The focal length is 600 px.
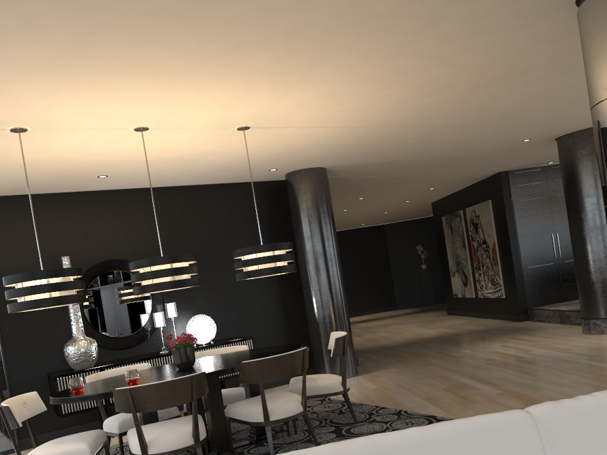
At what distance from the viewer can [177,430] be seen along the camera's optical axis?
13.5ft

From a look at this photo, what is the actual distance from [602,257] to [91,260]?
646 centimetres

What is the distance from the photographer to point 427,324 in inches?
506

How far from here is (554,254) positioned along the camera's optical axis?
10.9 metres

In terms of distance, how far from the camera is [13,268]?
6.56 meters

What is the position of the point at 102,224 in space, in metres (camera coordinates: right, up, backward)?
(-2.33, 0.02, -7.08)

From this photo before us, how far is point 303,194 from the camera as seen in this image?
7.76 metres

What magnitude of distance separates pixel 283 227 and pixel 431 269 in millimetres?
11387

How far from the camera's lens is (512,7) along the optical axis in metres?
3.74

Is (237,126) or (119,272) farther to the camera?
(119,272)

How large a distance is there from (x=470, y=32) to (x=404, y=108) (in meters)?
1.63

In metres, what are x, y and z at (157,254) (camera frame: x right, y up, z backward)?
(-1.77, -0.33, -7.34)

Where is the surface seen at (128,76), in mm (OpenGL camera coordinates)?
(-1080, 924, -3885)

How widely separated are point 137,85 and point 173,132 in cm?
121

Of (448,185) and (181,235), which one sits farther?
(448,185)

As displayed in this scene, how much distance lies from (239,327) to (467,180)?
586 cm

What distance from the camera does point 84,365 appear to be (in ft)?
20.6

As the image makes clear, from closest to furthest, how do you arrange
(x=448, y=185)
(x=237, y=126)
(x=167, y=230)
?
(x=237, y=126)
(x=167, y=230)
(x=448, y=185)

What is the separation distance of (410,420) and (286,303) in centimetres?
338

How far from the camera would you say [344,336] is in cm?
517

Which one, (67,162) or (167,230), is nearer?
(67,162)

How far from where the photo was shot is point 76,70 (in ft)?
12.0

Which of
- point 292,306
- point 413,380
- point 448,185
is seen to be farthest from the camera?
point 448,185
